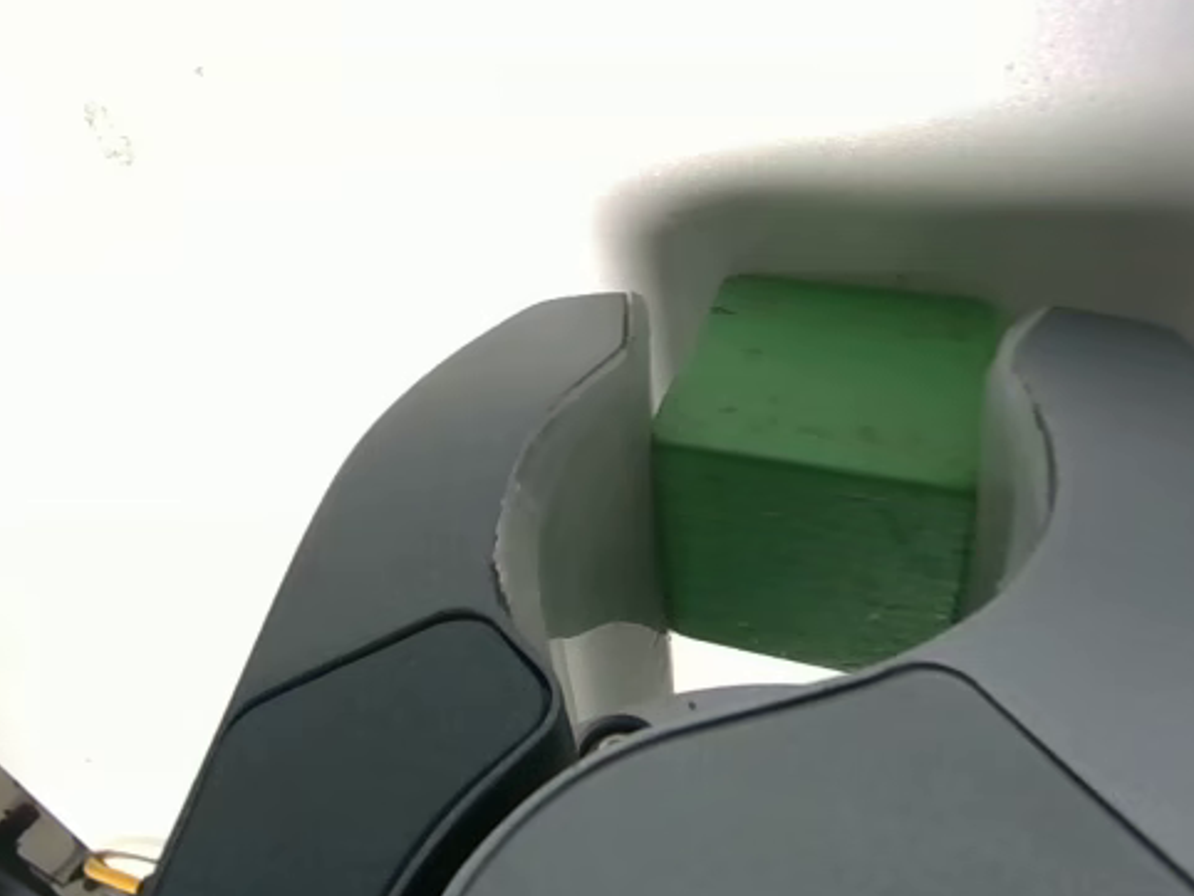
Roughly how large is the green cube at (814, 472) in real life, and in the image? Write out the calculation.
Real size ≈ 5.3 cm
Edge pixels: (788, 660), (841, 285)
Size in pixels = √((841 - 788)² + (660 - 285)²) = 379 px
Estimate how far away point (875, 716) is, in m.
0.060
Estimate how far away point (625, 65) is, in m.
0.133
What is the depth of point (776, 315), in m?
0.136
